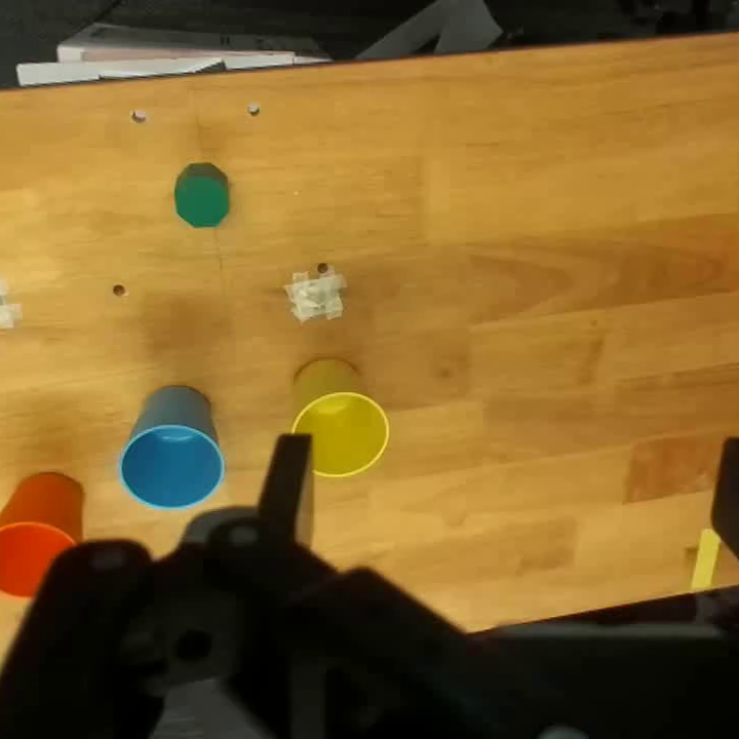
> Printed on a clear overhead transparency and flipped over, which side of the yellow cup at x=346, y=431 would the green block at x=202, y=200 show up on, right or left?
right
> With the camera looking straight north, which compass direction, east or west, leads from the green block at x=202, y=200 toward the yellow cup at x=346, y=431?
east
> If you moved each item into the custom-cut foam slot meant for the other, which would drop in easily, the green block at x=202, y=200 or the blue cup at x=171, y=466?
the green block
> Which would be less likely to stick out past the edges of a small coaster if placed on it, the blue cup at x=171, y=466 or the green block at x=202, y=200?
the green block
